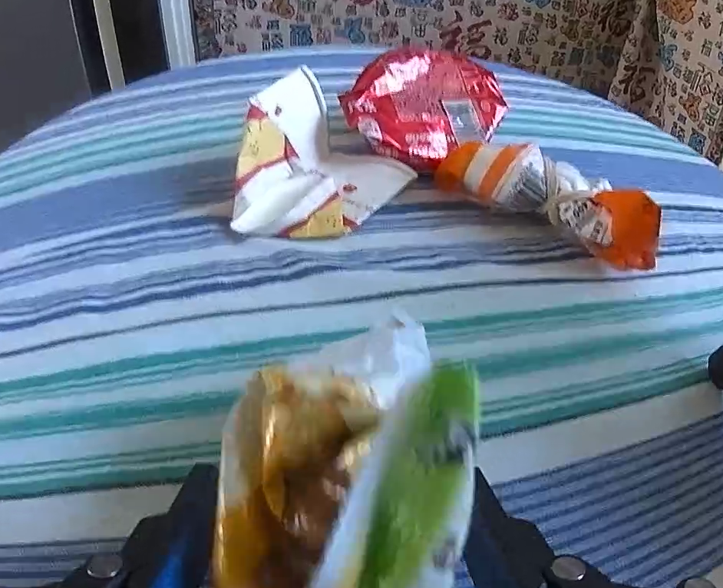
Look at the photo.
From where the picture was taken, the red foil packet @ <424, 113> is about 23.4 cm away.
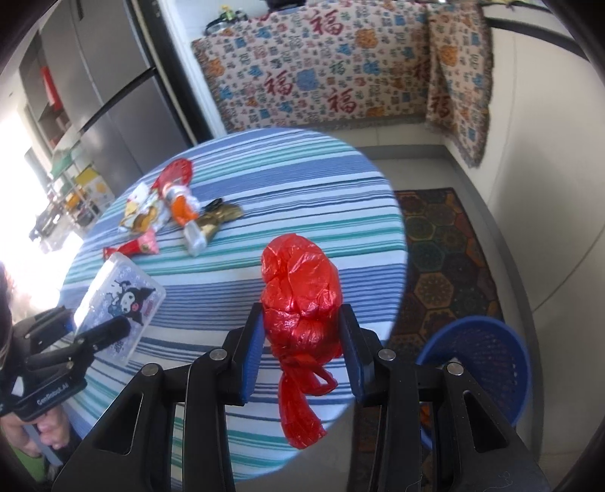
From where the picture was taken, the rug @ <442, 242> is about 70.7 cm away.
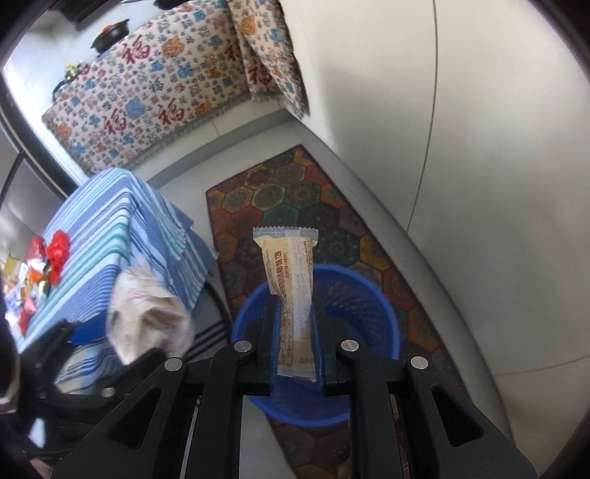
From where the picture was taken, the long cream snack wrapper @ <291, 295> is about 12.6 cm away.
